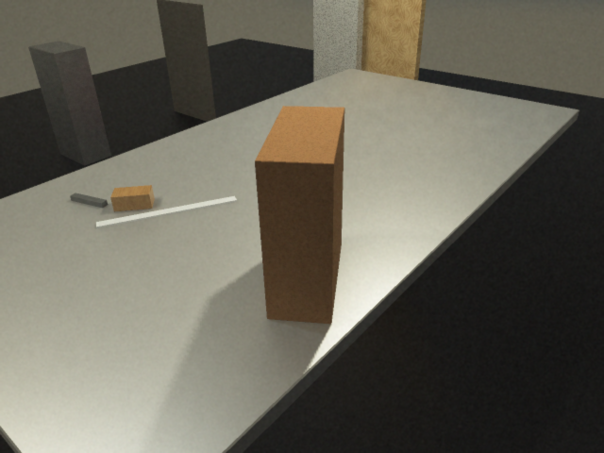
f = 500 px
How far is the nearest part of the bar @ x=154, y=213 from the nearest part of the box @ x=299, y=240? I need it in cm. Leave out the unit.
18.4
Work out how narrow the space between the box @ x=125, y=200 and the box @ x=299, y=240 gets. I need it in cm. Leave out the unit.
29.7
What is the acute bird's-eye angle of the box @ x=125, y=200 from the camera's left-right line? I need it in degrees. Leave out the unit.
7
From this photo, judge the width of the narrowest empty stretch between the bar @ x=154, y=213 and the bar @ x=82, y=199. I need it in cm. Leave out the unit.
5.8
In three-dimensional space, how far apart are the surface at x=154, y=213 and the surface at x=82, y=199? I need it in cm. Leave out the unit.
16.3
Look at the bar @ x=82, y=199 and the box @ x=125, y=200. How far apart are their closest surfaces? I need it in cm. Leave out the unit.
1.8
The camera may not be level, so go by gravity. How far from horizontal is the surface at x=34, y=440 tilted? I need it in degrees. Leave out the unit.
0
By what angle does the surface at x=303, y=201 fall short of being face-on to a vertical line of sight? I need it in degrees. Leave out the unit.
90
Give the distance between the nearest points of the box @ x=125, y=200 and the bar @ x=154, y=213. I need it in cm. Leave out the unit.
1.7
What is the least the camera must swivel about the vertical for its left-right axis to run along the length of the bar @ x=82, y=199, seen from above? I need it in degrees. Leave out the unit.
23
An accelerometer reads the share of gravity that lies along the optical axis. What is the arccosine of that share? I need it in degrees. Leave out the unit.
58
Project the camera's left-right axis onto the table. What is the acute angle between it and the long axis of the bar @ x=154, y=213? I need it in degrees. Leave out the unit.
20
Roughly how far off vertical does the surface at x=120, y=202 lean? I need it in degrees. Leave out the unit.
0
